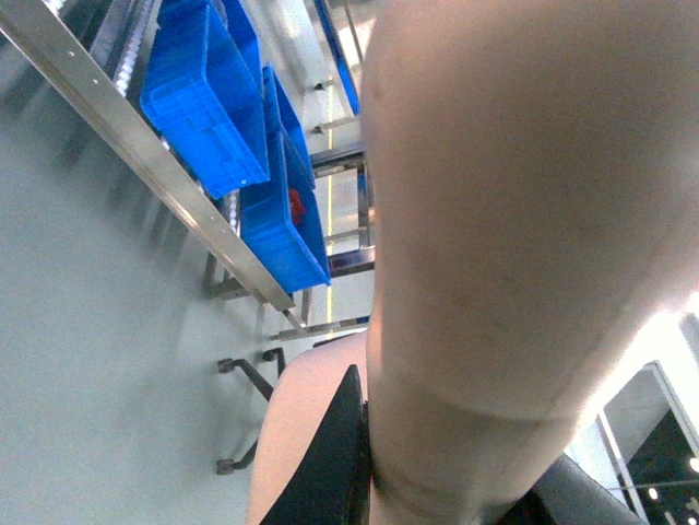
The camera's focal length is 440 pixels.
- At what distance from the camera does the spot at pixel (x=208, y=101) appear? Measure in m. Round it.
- roughly 0.98 m
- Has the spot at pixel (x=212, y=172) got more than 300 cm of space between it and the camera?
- no
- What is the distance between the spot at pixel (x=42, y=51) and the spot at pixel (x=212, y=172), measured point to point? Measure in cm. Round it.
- roughly 41 cm
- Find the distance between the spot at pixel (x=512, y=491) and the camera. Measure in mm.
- roughly 67 mm
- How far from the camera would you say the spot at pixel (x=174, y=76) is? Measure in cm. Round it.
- roughly 97 cm
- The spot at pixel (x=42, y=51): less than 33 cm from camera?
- no
